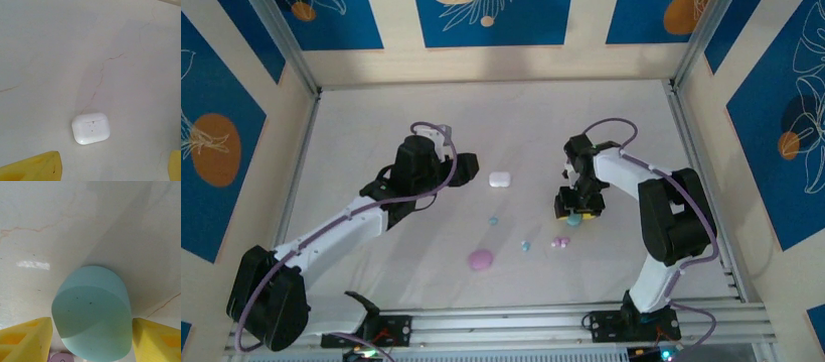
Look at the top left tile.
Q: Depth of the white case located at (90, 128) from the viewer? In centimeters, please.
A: 27.2 cm
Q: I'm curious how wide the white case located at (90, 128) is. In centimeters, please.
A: 5.7 cm
